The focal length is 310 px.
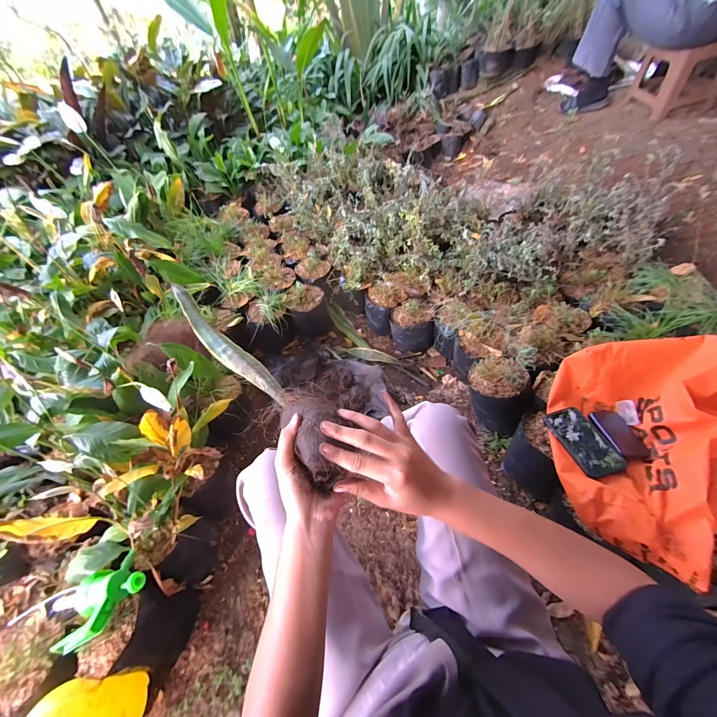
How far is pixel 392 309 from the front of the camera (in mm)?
1136

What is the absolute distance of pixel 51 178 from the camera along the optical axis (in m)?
1.369

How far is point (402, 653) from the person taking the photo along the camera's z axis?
0.398 metres

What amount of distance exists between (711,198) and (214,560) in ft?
6.694

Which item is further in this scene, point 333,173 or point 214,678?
point 333,173

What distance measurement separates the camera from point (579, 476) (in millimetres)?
571

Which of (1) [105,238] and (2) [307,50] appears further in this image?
(2) [307,50]

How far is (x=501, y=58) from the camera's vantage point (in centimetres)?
189.2

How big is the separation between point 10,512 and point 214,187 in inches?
57.29

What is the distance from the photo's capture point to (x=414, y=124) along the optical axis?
1851mm

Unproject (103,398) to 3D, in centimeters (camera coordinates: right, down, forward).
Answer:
(-61.3, 9.5, 75.3)

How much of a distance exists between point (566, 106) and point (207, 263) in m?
2.066

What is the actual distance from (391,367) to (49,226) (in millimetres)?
1452

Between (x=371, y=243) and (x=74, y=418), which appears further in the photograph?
(x=371, y=243)

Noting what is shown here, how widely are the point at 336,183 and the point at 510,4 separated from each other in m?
1.646

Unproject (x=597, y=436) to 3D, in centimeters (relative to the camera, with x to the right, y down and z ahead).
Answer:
(47.8, 15.6, 62.5)

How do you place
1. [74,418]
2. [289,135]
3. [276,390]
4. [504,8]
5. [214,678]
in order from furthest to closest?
1. [504,8]
2. [289,135]
3. [74,418]
4. [214,678]
5. [276,390]

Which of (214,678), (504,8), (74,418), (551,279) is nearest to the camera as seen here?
(214,678)

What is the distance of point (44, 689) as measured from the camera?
590 millimetres

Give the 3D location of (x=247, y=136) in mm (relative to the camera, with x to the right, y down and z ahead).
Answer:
(-573, -1142, 1615)

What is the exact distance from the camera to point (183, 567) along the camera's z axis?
2.466 feet

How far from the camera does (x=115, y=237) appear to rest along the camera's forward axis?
1.137m

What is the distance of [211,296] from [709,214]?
1851 millimetres
